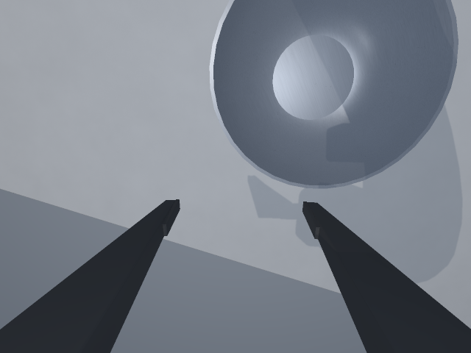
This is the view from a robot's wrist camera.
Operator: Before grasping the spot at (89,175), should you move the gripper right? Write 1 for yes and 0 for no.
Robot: 0
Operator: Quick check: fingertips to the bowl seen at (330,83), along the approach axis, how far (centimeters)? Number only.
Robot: 14.1
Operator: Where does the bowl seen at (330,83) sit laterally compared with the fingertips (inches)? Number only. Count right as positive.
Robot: +3.3
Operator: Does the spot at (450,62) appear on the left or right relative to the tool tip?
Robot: right
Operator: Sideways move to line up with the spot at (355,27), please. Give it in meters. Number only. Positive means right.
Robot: +0.098
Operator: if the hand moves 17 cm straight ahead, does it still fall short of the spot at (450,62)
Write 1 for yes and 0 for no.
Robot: 0
